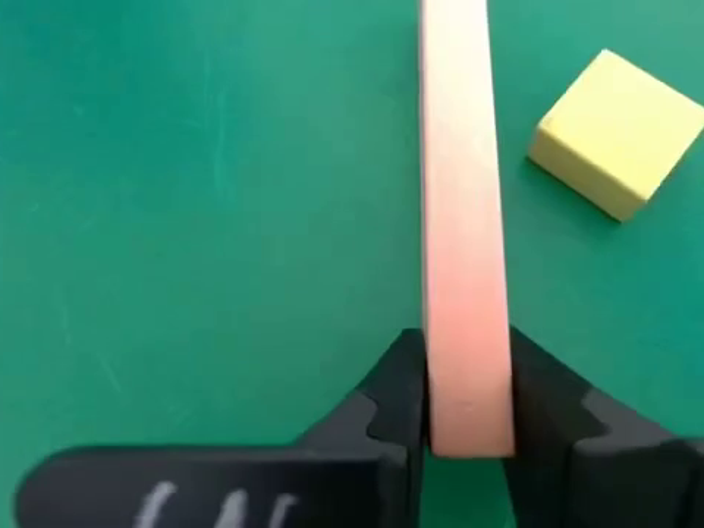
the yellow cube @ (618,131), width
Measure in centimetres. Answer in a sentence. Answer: To grasp the yellow cube @ (618,131), the gripper must open about 2.9 cm.
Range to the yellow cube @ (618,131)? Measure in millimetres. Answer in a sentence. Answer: The yellow cube @ (618,131) has a depth from the camera of 106 mm.
